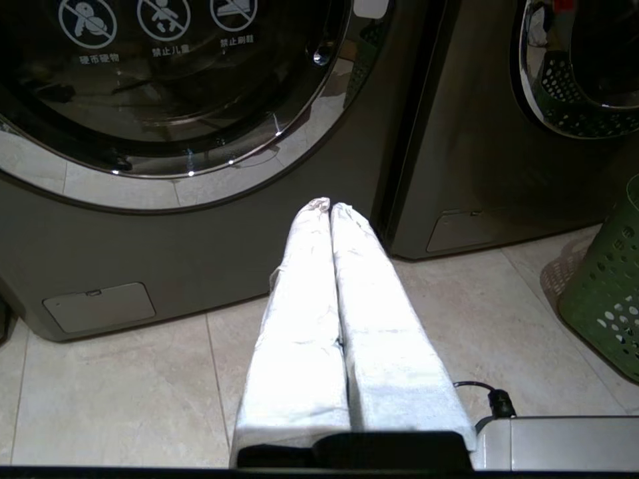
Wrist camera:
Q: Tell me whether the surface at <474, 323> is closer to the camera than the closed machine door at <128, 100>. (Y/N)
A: N
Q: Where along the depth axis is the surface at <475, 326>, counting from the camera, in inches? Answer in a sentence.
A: The surface at <475, 326> is at a depth of 34.3 in.
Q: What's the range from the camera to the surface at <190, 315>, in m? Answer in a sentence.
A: The distance from the camera to the surface at <190, 315> is 0.838 m.
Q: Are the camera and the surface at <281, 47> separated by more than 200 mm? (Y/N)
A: Y
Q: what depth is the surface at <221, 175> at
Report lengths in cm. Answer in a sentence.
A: Seen from the camera, the surface at <221, 175> lies at a depth of 59.6 cm.
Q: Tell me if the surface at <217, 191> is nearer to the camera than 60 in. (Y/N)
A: Y
